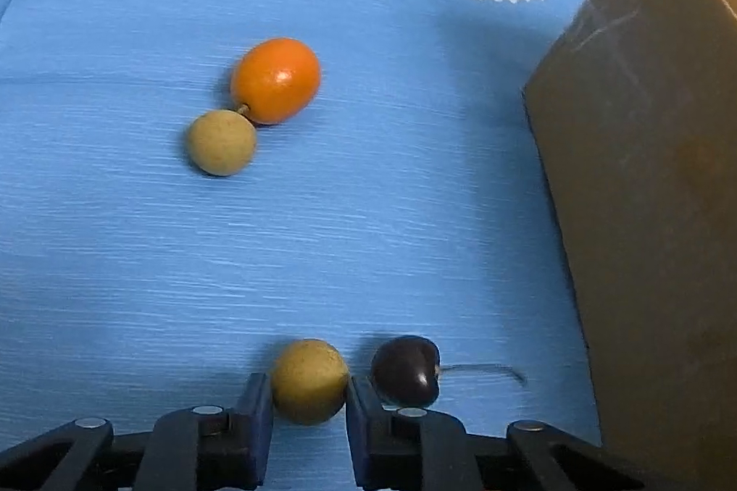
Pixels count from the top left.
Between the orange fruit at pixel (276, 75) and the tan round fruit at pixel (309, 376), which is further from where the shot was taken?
the orange fruit
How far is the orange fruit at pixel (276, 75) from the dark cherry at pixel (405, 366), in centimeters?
12.8 cm
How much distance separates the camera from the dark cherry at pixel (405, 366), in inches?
7.2 in
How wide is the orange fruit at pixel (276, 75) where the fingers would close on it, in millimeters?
41 mm
